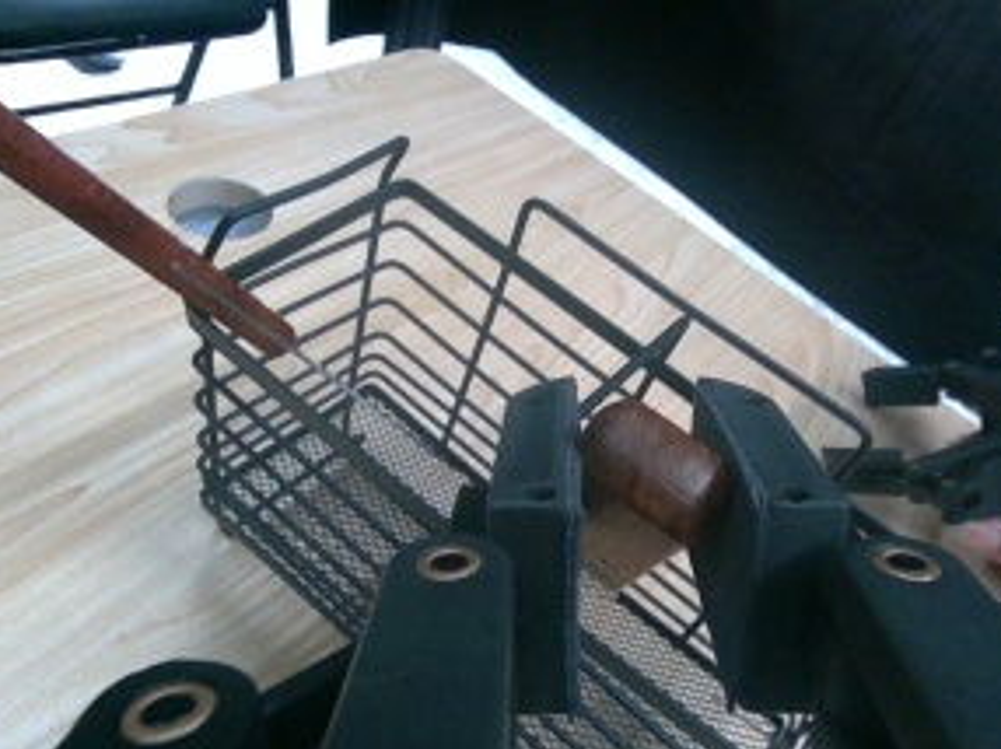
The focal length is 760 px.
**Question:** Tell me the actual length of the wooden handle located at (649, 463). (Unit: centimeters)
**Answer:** 2 cm

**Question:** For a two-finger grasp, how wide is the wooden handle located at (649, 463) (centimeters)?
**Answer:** 1 cm

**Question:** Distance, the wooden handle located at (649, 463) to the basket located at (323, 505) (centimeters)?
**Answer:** 23 cm

